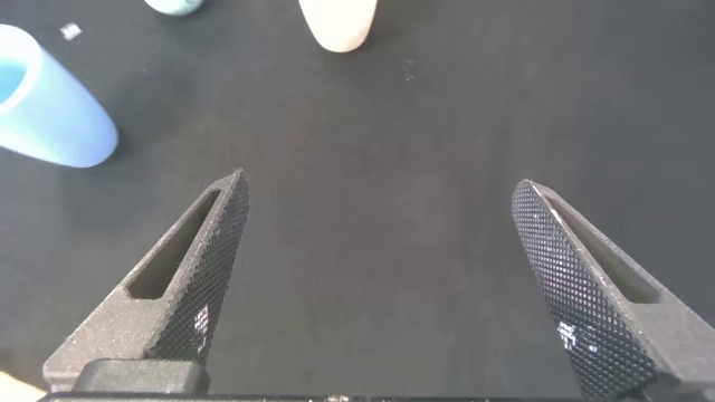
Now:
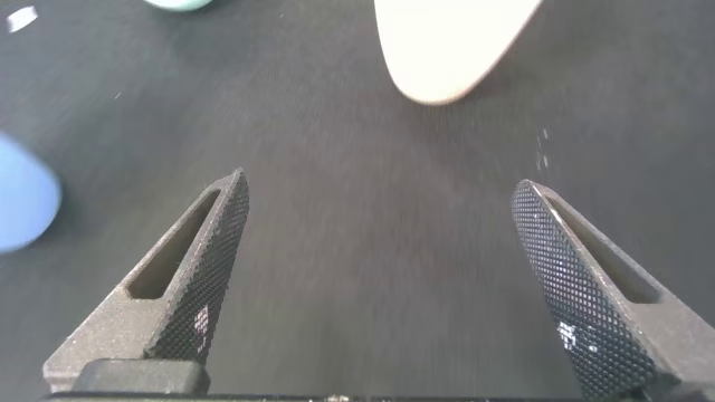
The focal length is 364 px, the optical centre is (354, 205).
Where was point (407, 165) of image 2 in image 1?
[331, 87]
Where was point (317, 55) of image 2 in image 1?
[269, 32]
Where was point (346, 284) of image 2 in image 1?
[302, 155]
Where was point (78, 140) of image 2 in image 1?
[123, 100]
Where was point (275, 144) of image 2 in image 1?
[249, 86]
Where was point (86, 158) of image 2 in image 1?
[130, 109]
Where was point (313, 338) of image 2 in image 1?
[285, 186]
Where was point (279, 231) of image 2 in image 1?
[258, 133]
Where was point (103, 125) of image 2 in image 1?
[138, 89]
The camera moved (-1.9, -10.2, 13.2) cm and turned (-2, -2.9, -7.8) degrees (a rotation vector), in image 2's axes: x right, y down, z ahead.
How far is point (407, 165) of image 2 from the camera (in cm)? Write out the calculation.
In image 1: (331, 87)
Lens distortion: small
With the camera's turn undone = (331, 87) rotated by (2, 2.9, 7.8) degrees = (367, 72)
Disparity in y = 72 − 165 = -93 px
Pixels from centre = 72 − 205 = -133 px
Depth = (focal length × move down − pixels from centre × move ahead) / disparity = (364 × (-10.2) − (-133) × 13.2) / (-93) = (-3712.8 − (-1755.6)) / (-93) = -1957.2 / (-93) = 21.0 cm
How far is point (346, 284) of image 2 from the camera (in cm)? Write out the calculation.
In image 1: (302, 155)
Lens distortion: small
With the camera's turn undone = (302, 155) rotated by (2, 2.9, 7.8) degrees = (328, 137)
Disparity in y = 137 − 284 = -147 px
Pixels from centre = 137 − 205 = -68 px
Depth = (focal length × move down − pixels from centre × move ahead) / disparity = (364 × (-10.2) − (-68) × 13.2) / (-147) = (-3712.8 − (-897.6)) / (-147) = -2815.2 / (-147) = 19.2 cm
